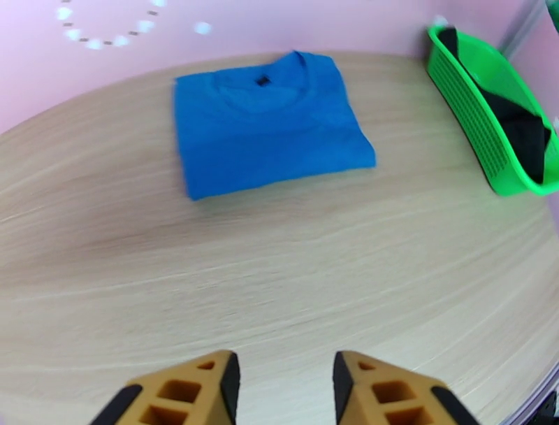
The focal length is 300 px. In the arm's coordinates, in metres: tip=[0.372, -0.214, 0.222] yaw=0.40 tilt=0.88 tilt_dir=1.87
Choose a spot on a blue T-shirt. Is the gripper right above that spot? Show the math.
Blue T-shirt: at (269, 129)
Going straight down, the gripper lands at: (258, 343)
Offset right in the picture ≈ 0.004 m
Offset up in the picture ≈ 0.247 m
Picture right, in the arm's axes = (cos(yaw), sin(yaw)) = (cos(0.40), sin(0.40)) = (0.921, 0.389)
Picture up, in the arm's axes = (-sin(yaw), cos(yaw)) = (-0.389, 0.921)
Move = offset right × picture right + offset up × picture up = 0.004 × (0.921, 0.389) + 0.247 × (-0.389, 0.921) = (-0.092, 0.229) m
Target = tip + move = (0.372, -0.214) + (-0.092, 0.229) = (0.280, 0.015) m
Length of the move = √((-0.092)² + 0.229²) = 0.247 m
Lined up (within 0.02 m)? 0.247 ≥ 0.02, so no
